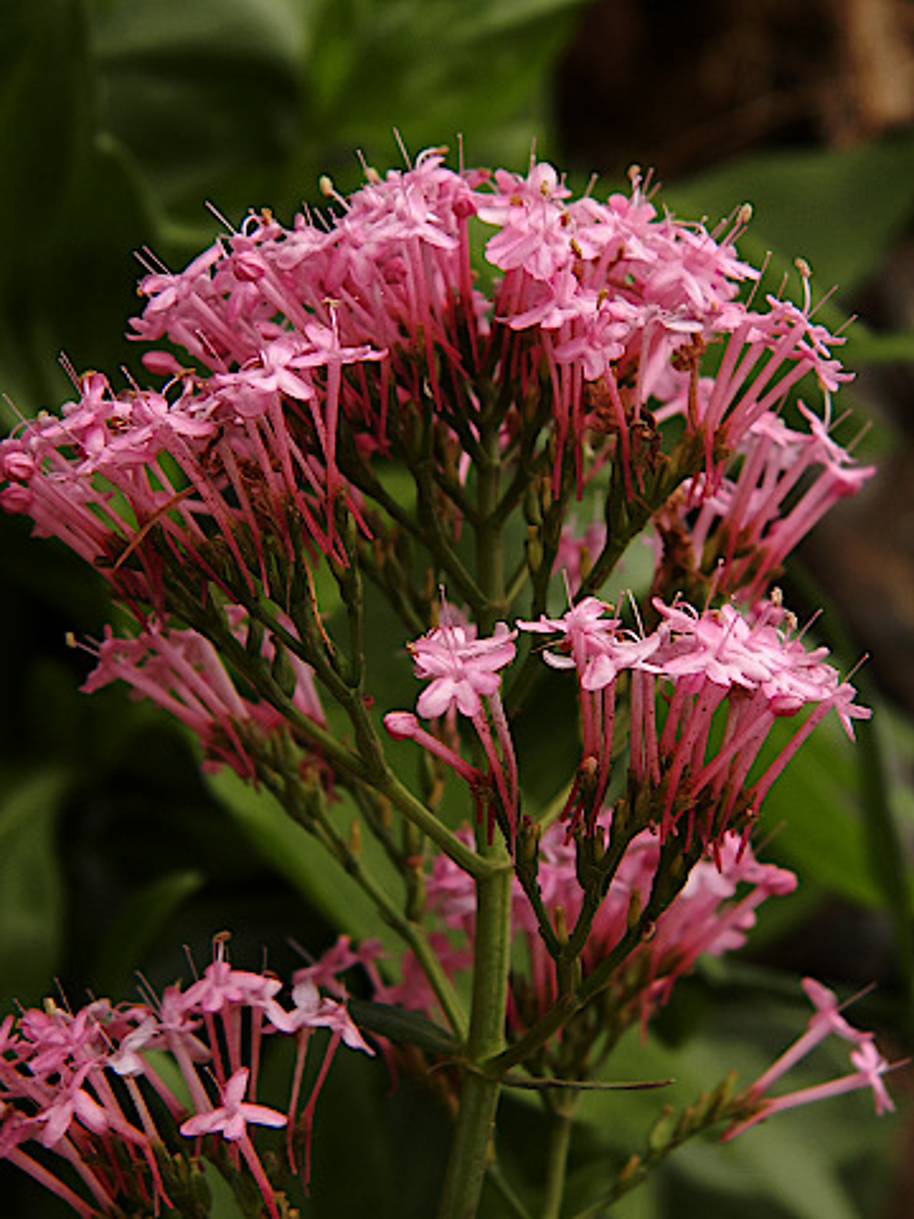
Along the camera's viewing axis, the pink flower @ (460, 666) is 13.2 cm out.
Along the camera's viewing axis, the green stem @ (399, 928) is 15.3 cm out.
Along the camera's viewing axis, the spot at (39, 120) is 21.5 cm out.
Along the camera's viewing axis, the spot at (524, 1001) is 16.3 cm out.
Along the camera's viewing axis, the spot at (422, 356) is 14.6 cm out.
